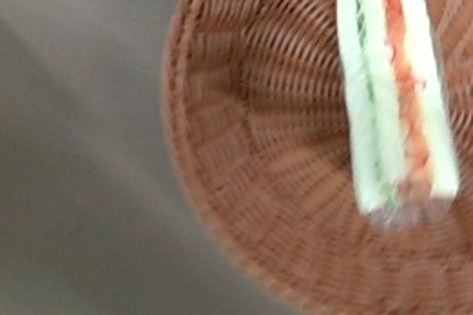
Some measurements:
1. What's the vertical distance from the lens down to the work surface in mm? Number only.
444
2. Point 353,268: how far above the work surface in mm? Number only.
25
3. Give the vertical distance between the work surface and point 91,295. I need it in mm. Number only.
0
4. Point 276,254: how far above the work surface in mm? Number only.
39
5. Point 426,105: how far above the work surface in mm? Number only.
95
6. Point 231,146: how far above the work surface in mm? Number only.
19
